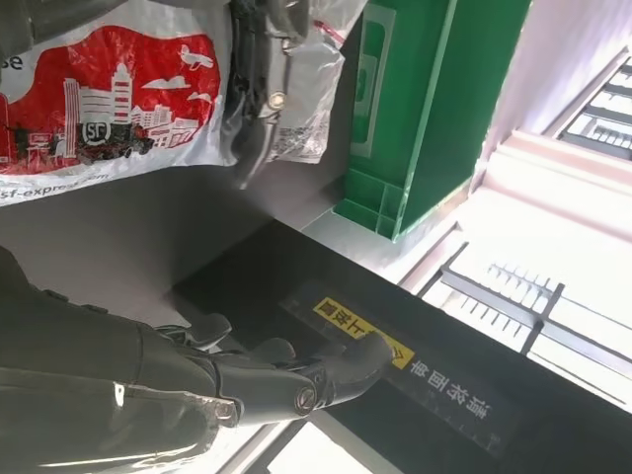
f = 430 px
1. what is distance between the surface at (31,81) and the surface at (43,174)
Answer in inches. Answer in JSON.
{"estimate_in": 1.6}
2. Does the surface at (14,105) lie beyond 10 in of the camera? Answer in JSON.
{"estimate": false}
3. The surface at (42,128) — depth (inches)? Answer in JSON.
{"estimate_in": 6.4}
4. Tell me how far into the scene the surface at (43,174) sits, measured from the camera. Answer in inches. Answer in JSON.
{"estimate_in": 6.8}
